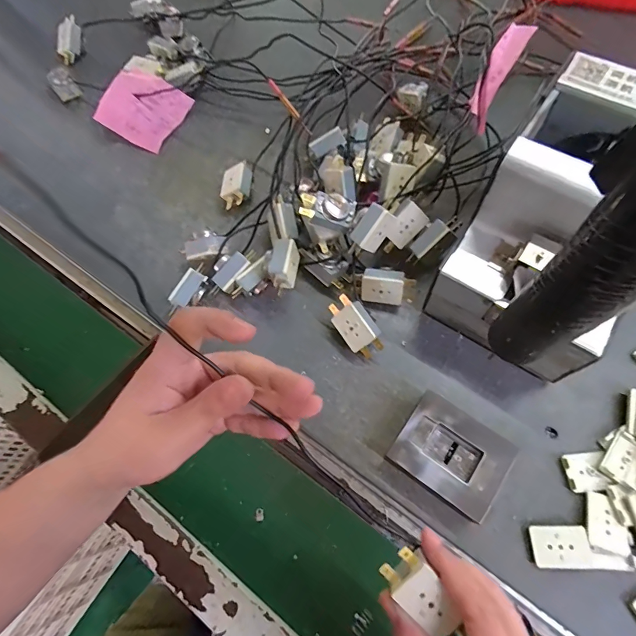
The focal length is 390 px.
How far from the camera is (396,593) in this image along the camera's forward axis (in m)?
0.22

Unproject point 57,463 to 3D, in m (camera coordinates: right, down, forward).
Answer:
(-0.167, 0.094, 0.249)

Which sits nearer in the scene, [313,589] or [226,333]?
[226,333]

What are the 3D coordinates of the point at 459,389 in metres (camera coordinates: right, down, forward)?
(0.126, 0.063, 0.345)

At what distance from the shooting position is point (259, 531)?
344 millimetres

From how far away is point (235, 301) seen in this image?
1.268 feet

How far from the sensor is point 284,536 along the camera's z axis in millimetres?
341

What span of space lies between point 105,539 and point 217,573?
669mm

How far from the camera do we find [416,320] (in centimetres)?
37.4

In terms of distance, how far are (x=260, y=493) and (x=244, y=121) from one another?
0.43 meters

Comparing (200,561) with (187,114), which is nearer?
(200,561)

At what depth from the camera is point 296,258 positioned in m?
0.36

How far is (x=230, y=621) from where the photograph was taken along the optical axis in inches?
12.48

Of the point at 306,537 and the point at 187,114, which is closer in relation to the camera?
the point at 306,537

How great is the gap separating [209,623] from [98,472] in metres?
0.18

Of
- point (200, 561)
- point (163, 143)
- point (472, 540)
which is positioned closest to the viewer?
point (472, 540)

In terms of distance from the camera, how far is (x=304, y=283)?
0.39 meters

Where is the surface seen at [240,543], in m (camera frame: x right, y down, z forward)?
(-0.069, 0.198, 0.342)

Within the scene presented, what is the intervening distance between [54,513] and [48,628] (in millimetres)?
851

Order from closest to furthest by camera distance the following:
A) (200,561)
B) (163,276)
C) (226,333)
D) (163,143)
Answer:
(226,333), (200,561), (163,276), (163,143)

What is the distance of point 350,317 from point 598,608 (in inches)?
10.89

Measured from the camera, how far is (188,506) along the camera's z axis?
356 mm

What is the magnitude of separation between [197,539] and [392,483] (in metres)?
0.18
